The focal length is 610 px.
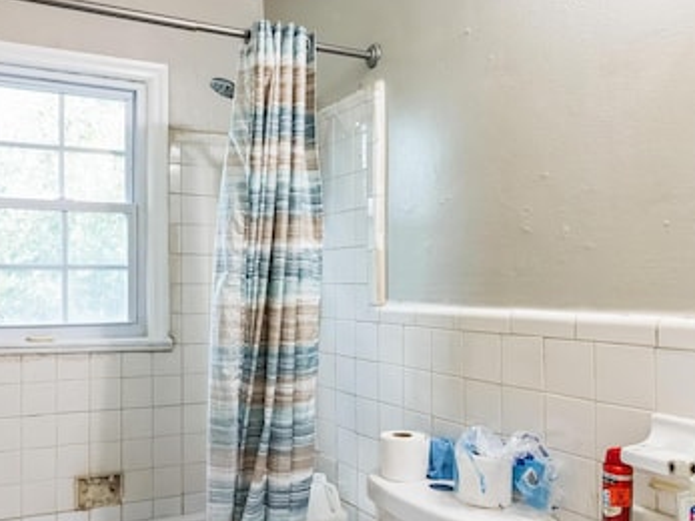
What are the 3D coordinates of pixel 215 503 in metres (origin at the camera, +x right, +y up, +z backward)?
(-0.37, -0.67, -1.65)

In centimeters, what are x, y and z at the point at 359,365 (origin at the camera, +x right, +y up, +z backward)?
(3, -32, -192)

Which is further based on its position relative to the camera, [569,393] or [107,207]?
[107,207]

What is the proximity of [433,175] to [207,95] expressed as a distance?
3.68 ft

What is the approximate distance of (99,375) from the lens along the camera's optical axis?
6.97 ft

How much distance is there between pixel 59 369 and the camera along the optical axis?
205cm

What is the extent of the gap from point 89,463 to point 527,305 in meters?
1.60

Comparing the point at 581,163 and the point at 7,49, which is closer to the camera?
the point at 581,163

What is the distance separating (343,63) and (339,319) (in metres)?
0.85

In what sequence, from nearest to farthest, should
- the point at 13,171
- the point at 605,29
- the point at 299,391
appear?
the point at 605,29, the point at 299,391, the point at 13,171

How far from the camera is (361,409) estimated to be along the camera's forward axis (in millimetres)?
1901

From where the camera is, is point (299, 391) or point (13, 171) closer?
point (299, 391)

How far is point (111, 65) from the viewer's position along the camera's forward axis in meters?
2.17

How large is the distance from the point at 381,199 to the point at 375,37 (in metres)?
0.51

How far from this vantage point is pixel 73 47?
210 cm

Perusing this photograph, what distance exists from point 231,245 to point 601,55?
37.9 inches

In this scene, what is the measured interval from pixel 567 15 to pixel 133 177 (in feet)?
5.25

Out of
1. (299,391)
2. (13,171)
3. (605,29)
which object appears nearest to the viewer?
(605,29)

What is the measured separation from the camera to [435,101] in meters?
1.70

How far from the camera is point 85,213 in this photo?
2.21m

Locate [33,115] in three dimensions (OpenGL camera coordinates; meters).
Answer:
(-1.16, 0.54, -2.12)

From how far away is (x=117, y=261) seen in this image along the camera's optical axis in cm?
228

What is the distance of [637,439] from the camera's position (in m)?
1.21
